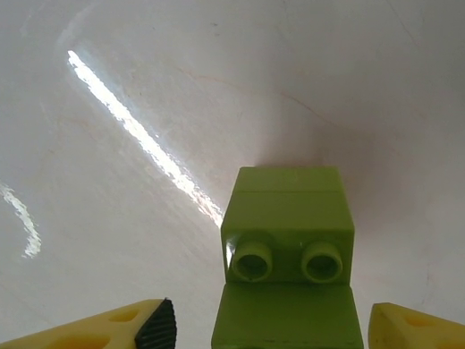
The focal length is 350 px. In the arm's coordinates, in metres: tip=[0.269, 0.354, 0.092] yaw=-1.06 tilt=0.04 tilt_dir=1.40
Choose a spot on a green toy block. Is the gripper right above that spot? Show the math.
Green toy block: pixel (287, 279)
Going straight down, the gripper lands at: (270, 315)
Offset right in the image ≈ 0.005 m
Offset up in the image ≈ 0.010 m
Image right, in the arm's axes = (cos(yaw), sin(yaw)) = (cos(-1.06), sin(-1.06)) = (0.489, -0.872)
Image up, in the arm's axes = (-sin(yaw), cos(yaw)) = (0.872, 0.489)
Move = offset right · image right + offset up · image up = 0.005 · (0.489, -0.872) + 0.010 · (0.872, 0.489) = (0.011, 0.001) m
New position = tip + move = (0.269, 0.354) + (0.011, 0.001) = (0.280, 0.355) m
Length of the move = √(0.011² + 0.001²) = 0.011 m
Lined up (within 0.02 m)? 0.011 < 0.02, so yes
